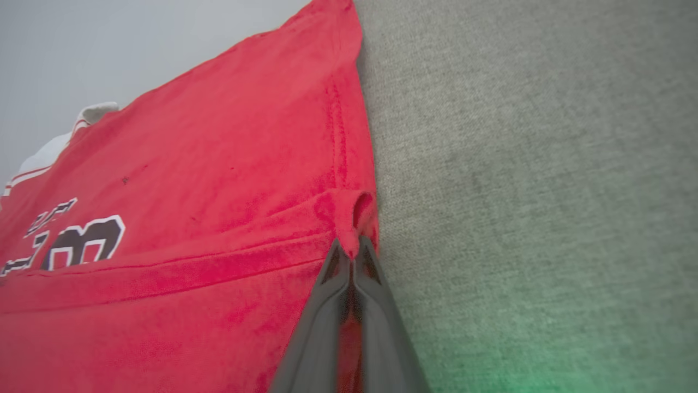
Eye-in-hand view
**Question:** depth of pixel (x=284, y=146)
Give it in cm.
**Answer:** 12.6 centimeters

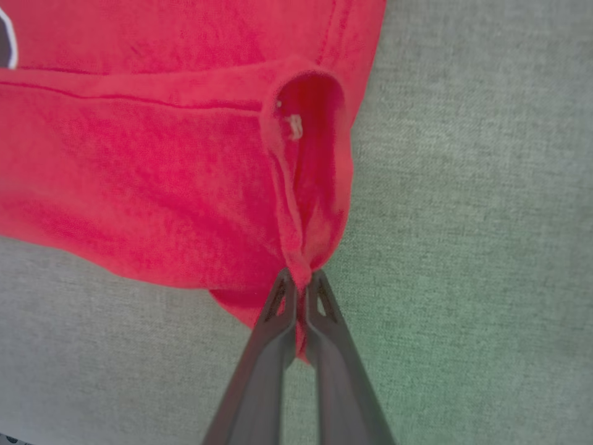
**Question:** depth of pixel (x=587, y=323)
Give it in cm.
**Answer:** 10.5 centimeters

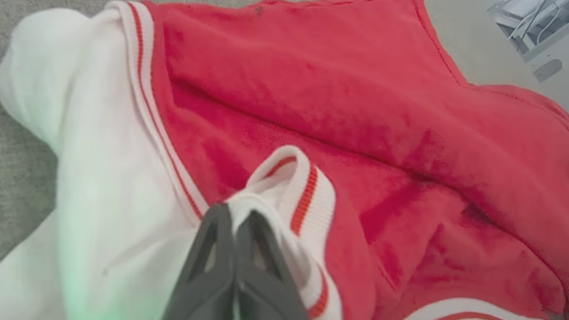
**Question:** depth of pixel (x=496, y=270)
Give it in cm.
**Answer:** 23.2 centimeters

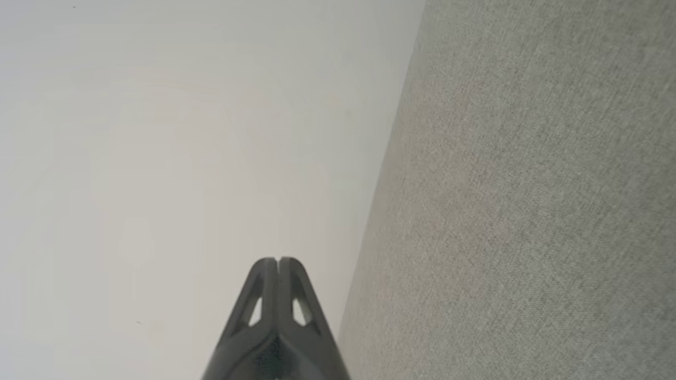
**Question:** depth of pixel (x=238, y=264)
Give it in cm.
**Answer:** 73.4 centimeters

